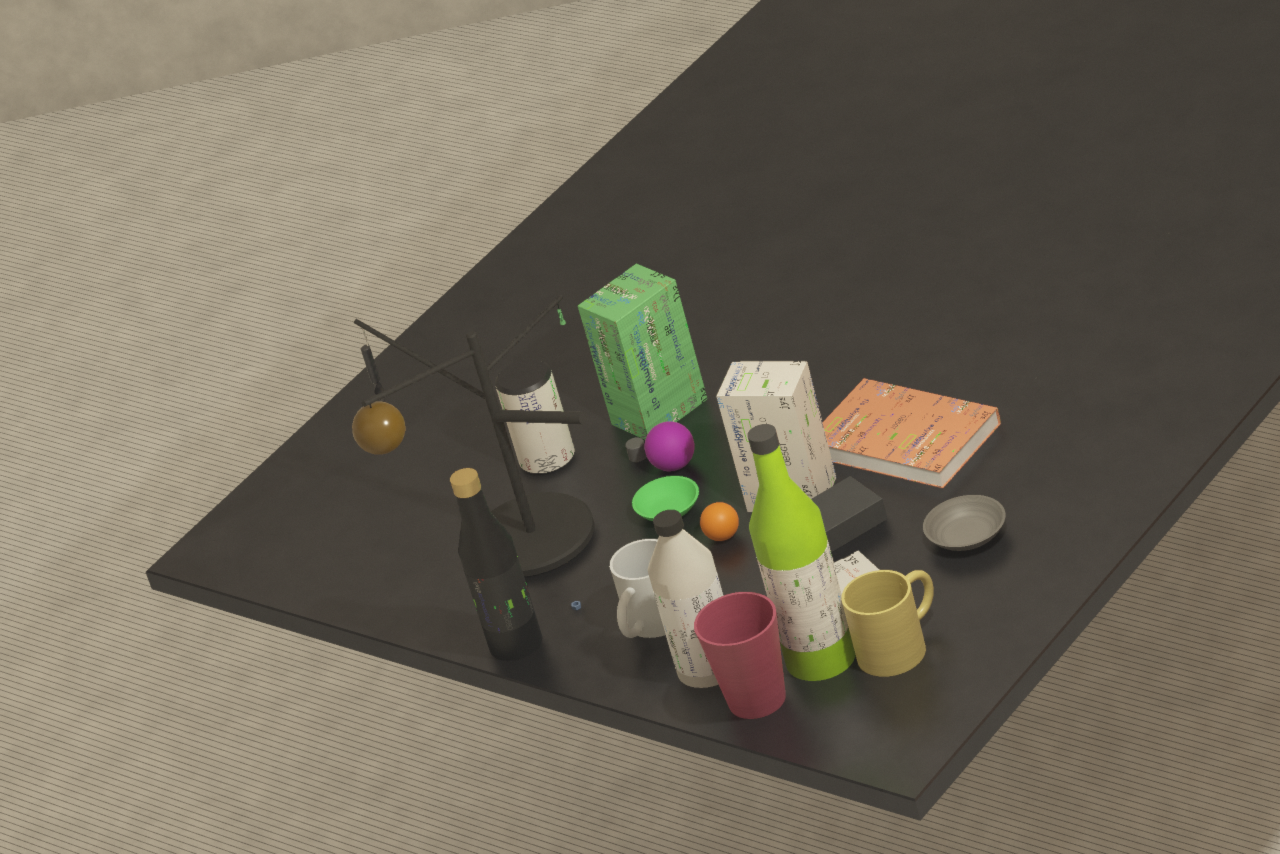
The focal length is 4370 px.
what is distance of the box at column 782, row 408 to the camera
Round it. Use a full sentence.
The z-distance from the camera to the box at column 782, row 408 is 4.8 m.
Find the depth of the cylinder at column 636, row 449. Round it. Use a full sentence.
The cylinder at column 636, row 449 appears at a camera distance of 5.0 m.
In three-dimensional space, how far apart are the cylinder at column 636, row 449 and the box at column 782, row 408? Round it. Use a full sentence.
The actual distance between the cylinder at column 636, row 449 and the box at column 782, row 408 is close to 0.3 m.
What distance is the cup at column 744, row 652 from the camera at? Round it. Use a full sentence.
The depth of the cup at column 744, row 652 is 4.5 m.
Compute the depth of pixel column 291, row 92 in camera coordinates. Round it. Use a full sentence.
In camera coordinates, pixel column 291, row 92 has a depth of 7.3 m.
Okay, how far behind pixel column 830, row 483 does pixel column 483, row 696 sit? Round it. Use a full sentence.
Measured from the camera, pixel column 483, row 696 sits behind pixel column 830, row 483 by 1.0 m.
